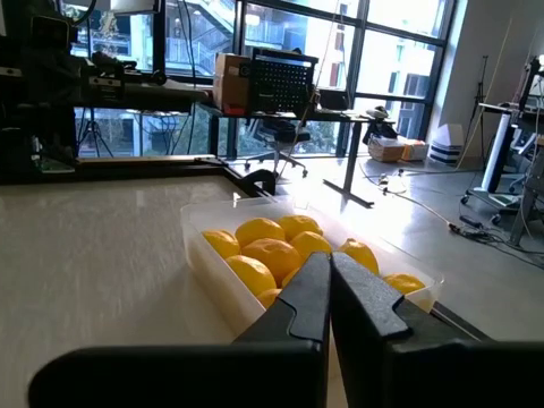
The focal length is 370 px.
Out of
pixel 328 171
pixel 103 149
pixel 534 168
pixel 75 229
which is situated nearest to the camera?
pixel 75 229

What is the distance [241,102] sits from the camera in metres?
2.50

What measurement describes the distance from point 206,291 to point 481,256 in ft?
8.88

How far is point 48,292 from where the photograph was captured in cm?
37.9

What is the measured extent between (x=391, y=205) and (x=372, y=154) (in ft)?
5.92

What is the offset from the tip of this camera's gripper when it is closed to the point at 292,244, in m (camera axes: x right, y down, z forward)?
(0.007, 0.029, 0.328)

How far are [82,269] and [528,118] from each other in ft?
11.19

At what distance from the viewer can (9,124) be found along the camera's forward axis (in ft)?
2.03

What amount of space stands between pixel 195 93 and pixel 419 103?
498.5cm

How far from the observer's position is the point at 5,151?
2.079ft

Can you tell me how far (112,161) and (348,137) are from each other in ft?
13.64

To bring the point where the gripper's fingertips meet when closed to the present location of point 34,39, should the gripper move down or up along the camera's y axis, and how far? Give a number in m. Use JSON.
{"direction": "up", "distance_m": 0.240}

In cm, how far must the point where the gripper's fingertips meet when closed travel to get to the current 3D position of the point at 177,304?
30.4

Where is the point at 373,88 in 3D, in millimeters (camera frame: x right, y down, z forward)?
(1376, -1554, 4867)

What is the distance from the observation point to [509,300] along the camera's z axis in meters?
2.03

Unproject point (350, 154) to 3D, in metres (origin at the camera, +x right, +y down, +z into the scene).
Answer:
(0.766, -0.476, 3.505)

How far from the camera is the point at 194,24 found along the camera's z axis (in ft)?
11.37

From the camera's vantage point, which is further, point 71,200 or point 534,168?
point 534,168

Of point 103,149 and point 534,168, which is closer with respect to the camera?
point 534,168

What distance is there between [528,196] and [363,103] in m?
2.62

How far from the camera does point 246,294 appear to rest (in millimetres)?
295

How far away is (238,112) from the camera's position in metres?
2.52

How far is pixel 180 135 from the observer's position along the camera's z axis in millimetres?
3624

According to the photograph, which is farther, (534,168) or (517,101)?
(517,101)

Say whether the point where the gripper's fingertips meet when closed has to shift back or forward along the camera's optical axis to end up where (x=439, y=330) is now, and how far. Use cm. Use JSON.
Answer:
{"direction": "back", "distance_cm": 4.8}

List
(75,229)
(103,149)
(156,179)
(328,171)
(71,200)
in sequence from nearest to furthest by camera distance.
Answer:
(75,229) → (71,200) → (156,179) → (103,149) → (328,171)

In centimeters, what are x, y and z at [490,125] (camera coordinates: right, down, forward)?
(322.0, -116.3, 516.2)
